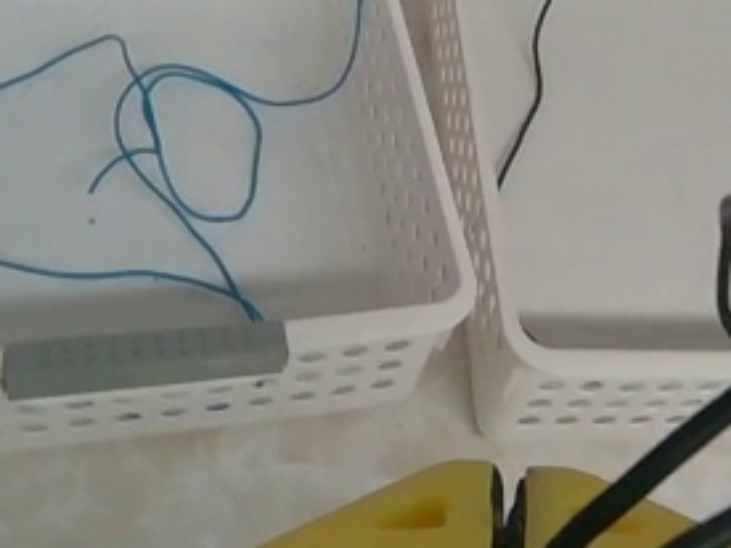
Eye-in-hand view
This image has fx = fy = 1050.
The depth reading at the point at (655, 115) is 51.9cm.
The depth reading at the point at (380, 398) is 40.0cm.
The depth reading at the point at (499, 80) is 51.7cm.
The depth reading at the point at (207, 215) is 43.9cm.
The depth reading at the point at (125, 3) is 50.8cm.
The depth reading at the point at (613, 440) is 41.3cm.
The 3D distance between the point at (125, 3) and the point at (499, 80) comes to 18.6cm.
